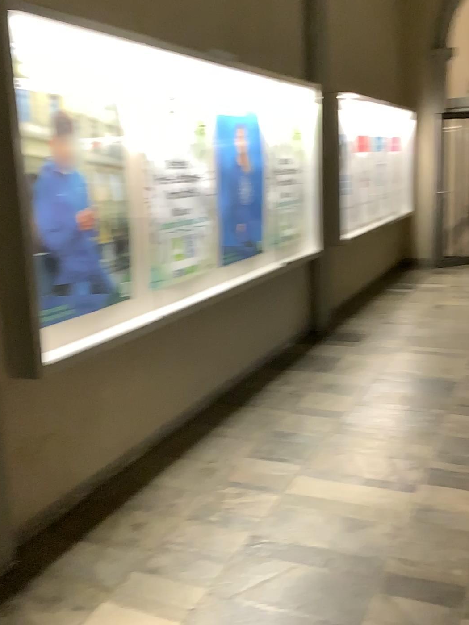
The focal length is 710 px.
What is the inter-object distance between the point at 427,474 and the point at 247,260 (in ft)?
6.69

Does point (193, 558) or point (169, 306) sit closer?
point (193, 558)

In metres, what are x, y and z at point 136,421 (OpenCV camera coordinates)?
(-0.53, 0.58, 3.83)

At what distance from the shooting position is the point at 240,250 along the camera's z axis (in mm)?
4883

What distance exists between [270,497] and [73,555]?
3.13 feet

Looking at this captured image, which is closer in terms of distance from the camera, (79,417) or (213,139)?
(79,417)

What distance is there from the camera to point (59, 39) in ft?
9.65

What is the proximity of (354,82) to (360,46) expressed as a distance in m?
0.14

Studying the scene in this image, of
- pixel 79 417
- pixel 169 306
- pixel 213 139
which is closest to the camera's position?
pixel 79 417

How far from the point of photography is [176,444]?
4.10 meters

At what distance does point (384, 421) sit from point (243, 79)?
238 centimetres

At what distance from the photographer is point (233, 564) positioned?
112 inches

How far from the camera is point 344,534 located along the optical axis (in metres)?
3.04

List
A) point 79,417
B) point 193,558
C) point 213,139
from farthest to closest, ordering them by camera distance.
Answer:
point 213,139, point 79,417, point 193,558

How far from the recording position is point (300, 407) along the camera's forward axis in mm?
4622

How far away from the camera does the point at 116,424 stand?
3643 millimetres

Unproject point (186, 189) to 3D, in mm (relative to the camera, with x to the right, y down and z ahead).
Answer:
(-279, -715, 4120)

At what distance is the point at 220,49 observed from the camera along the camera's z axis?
444cm

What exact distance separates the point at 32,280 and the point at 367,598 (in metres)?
1.78

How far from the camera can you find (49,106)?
2.95 metres

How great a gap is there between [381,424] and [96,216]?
2103 millimetres

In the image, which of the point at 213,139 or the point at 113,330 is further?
the point at 213,139

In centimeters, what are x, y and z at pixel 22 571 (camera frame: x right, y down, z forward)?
(-84, 102, 284)
